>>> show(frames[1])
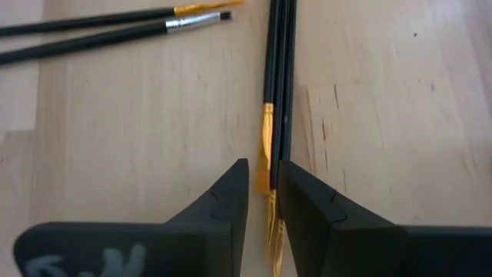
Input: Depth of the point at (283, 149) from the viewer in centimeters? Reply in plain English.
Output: In camera coordinates, the point at (283, 149) has a depth of 12.5 cm.
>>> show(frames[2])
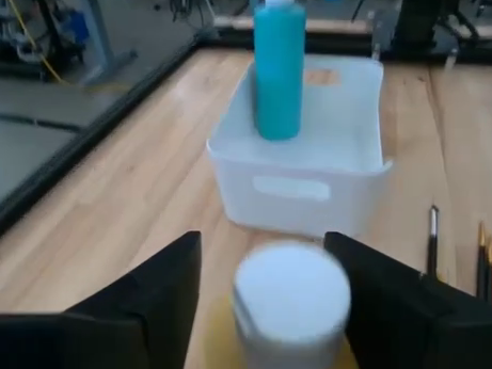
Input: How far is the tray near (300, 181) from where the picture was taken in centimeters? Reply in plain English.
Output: Looking through the camera, the tray near (300, 181) is about 25.2 cm away.
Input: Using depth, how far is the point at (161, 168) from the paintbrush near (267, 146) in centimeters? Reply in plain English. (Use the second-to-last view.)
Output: The distance from the point at (161, 168) to the paintbrush near (267, 146) is 5.4 cm.
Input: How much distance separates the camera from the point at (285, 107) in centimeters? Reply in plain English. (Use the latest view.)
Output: The picture puts the point at (285, 107) at a depth of 37.1 cm.
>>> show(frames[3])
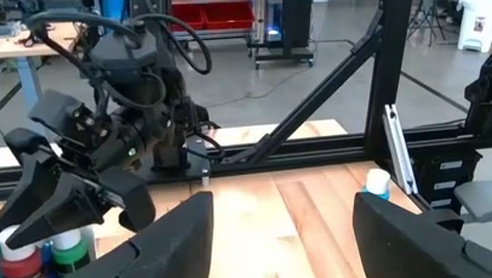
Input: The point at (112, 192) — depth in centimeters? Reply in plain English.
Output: Seen from the camera, the point at (112, 192) lies at a depth of 34.5 cm.
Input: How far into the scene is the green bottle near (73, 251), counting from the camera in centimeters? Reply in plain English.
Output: From the viewpoint of this photo, the green bottle near (73, 251) is 39.2 cm away.
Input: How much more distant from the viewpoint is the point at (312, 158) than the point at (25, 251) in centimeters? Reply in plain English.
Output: Measured from the camera, the point at (312, 158) sits behind the point at (25, 251) by 32.8 cm.
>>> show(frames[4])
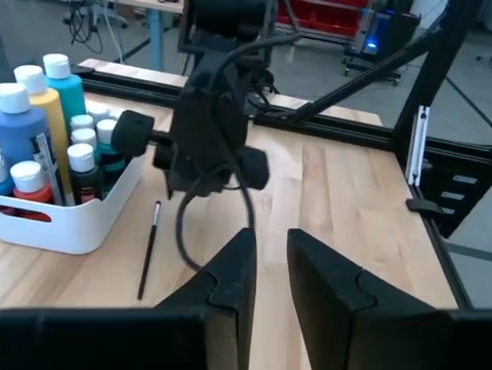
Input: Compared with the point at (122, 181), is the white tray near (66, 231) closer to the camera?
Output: yes
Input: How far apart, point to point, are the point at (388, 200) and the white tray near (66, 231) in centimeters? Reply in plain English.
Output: The distance of the point at (388, 200) from the white tray near (66, 231) is about 48.3 cm.
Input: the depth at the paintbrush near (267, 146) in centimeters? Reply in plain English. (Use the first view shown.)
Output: As far as I can tell, the paintbrush near (267, 146) is 12.4 cm from the camera.
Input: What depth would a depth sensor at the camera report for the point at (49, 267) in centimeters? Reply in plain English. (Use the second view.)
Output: The point at (49, 267) appears at a camera distance of 28.3 cm.
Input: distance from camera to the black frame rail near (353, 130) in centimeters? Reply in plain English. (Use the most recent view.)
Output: The black frame rail near (353, 130) lies at roughly 72.5 cm from the camera.
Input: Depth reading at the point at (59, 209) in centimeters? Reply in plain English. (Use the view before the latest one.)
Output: The point at (59, 209) is at a depth of 35.0 cm.
